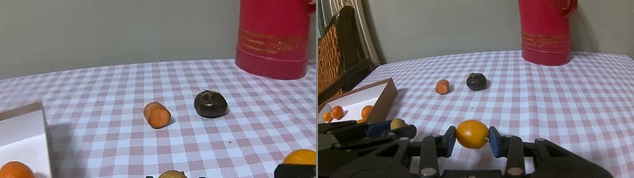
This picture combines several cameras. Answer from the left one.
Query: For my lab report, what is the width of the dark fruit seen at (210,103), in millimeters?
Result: 45 millimeters
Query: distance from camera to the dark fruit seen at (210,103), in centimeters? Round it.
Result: 31 centimeters
